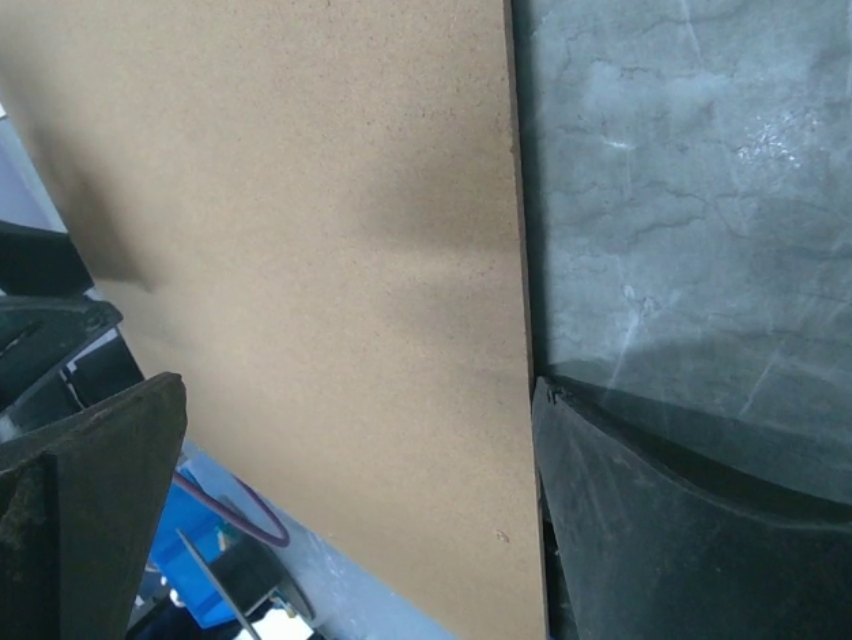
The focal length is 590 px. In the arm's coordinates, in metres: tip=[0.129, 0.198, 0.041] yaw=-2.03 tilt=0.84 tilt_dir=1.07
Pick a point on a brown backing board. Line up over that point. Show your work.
Brown backing board: at (266, 128)
Spot straight below the gripper: (430, 330)
Offset right in the image: about -0.062 m
Offset up in the image: about 0.036 m
Image right, in the arm's axes = (cos(yaw), sin(yaw)) = (cos(-2.03), sin(-2.03)) = (-0.443, -0.896)
Image up, in the arm's axes = (-sin(yaw), cos(yaw)) = (0.896, -0.443)
Move = offset right * image right + offset up * image up = -0.062 * (-0.443, -0.896) + 0.036 * (0.896, -0.443) = (0.060, 0.040) m
Target = tip + move = (0.129, 0.198) + (0.060, 0.040) = (0.189, 0.238) m
Length of the move = sqrt(0.060^2 + 0.040^2) = 0.072 m
Already lined up (within 0.02 m)? 0.072 >= 0.02, so no
